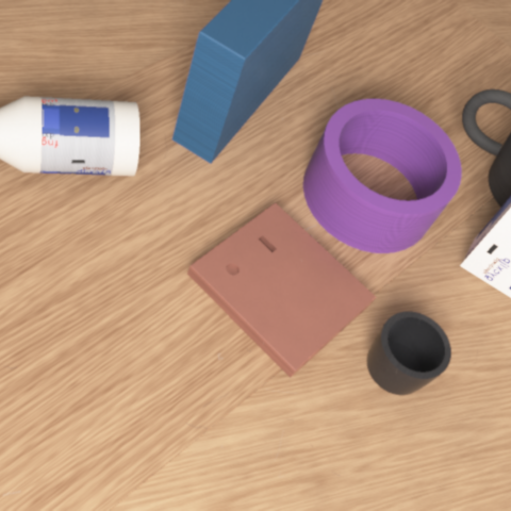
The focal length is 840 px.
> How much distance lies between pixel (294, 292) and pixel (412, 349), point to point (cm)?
8.5 centimeters
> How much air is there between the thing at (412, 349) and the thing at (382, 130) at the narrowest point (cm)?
6.0 centimeters
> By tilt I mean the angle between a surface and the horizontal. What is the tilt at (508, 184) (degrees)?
84 deg
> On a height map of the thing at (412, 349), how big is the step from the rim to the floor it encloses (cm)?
3.0 centimeters
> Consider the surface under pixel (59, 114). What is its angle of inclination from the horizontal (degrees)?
5 deg
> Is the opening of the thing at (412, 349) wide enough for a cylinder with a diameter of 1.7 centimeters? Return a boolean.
true
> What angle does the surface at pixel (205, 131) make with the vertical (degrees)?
0 deg
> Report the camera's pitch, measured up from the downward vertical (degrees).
35 deg
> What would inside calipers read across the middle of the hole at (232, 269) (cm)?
0.8 centimeters
